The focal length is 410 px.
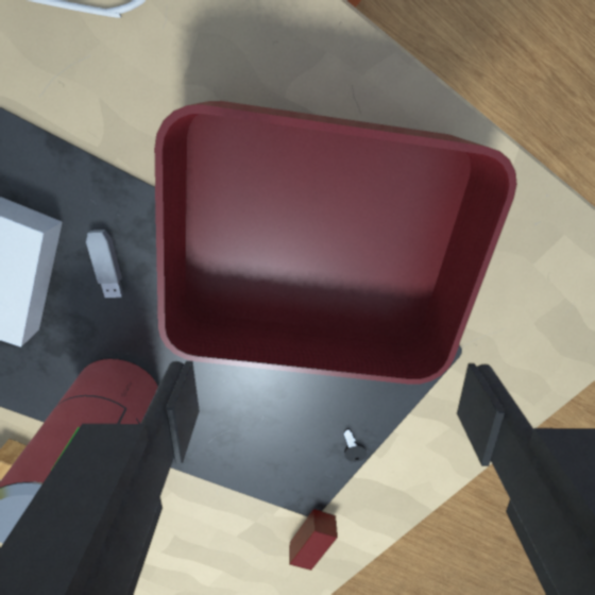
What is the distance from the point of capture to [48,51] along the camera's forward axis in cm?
23.4

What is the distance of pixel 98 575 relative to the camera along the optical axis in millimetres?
79

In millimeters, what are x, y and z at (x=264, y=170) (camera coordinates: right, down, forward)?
(-21, -80, 260)

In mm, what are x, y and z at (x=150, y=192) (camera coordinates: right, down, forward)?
(-96, -68, 269)

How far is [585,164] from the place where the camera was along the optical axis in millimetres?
895

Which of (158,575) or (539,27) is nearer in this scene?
(158,575)

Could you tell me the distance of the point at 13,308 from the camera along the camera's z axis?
0.920 ft

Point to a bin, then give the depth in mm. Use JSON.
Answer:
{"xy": [321, 240], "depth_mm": 281}

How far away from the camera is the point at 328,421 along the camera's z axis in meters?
0.36

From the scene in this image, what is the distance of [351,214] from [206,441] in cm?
23.9

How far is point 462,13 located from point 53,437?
924mm

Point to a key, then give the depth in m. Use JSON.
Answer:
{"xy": [354, 448], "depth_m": 0.370}

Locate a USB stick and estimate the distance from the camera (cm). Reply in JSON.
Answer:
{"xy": [104, 262], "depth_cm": 28.2}

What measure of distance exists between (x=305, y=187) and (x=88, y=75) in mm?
141

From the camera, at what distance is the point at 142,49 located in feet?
0.77

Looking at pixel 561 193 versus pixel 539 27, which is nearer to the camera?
pixel 561 193

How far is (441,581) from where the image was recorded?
1.62 metres

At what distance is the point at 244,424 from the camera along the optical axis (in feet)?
1.19

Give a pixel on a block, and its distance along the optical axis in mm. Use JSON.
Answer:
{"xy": [24, 269], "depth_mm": 267}

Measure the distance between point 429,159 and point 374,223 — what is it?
0.05m

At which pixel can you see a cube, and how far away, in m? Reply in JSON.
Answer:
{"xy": [10, 455], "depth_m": 0.359}

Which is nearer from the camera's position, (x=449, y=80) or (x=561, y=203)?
(x=561, y=203)
